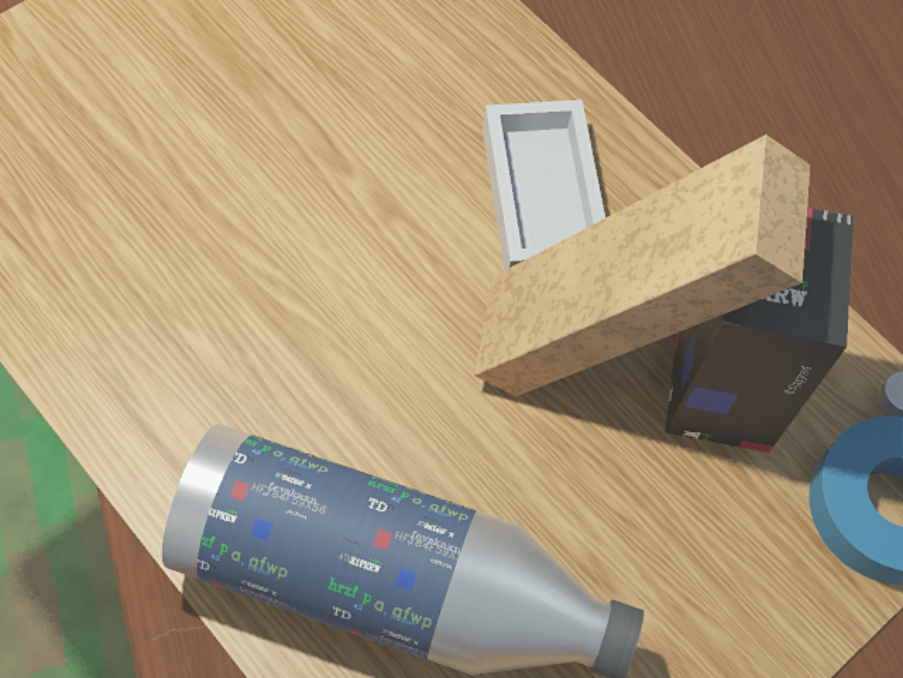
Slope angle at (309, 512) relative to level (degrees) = 1
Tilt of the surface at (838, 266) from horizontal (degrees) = 0
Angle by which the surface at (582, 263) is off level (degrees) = 57
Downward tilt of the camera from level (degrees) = 63
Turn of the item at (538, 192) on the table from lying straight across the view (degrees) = 83
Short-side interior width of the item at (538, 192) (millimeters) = 36
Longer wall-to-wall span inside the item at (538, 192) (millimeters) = 77
